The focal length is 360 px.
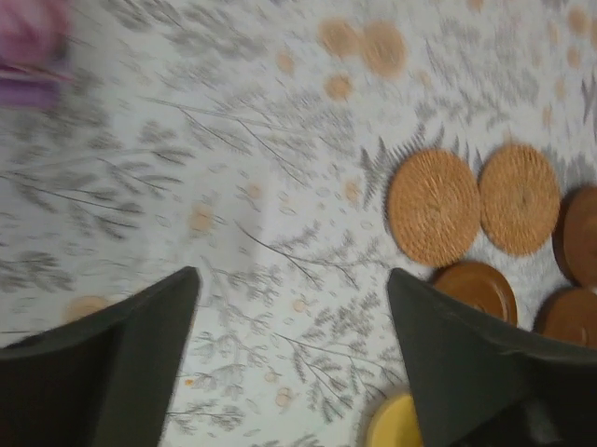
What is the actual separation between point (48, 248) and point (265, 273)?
5.26 inches

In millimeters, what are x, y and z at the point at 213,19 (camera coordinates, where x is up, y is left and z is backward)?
(143, 60, -245)

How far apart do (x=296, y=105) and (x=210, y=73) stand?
0.209 ft

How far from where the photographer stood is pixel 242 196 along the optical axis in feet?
0.829

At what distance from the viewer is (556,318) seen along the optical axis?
354 millimetres

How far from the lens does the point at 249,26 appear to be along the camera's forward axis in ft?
0.835

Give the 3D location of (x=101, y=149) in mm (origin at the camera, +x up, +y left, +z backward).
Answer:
(49, 123, -221)

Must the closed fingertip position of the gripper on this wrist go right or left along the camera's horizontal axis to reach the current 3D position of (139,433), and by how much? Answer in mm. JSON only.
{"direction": "left", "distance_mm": 39}

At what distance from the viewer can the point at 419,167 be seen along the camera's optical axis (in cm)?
29.9

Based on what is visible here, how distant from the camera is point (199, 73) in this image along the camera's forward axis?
242 mm

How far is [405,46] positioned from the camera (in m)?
0.302

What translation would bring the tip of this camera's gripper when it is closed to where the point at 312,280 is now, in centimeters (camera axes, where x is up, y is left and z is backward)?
(-2.0, -1.2, -12.2)

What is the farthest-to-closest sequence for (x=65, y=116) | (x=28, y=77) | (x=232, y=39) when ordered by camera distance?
(x=232, y=39) → (x=65, y=116) → (x=28, y=77)

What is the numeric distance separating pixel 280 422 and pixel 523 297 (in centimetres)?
25.9

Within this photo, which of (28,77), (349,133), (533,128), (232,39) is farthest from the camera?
(533,128)

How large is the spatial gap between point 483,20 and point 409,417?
0.360 metres

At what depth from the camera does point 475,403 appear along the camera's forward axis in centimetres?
7.7

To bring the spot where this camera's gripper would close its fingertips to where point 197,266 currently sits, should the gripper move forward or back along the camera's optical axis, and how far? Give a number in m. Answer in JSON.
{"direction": "forward", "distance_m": 0.092}

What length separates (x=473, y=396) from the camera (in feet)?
0.257

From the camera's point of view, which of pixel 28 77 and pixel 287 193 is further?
pixel 287 193

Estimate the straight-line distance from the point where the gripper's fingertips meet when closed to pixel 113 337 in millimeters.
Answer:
78

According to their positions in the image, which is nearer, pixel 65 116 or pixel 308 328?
pixel 65 116

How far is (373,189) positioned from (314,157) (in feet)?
0.182

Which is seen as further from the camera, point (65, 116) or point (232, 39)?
point (232, 39)

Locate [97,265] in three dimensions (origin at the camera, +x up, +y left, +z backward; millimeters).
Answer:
(-23, 124, -220)

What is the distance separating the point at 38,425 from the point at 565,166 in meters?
0.458

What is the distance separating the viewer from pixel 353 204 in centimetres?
28.4
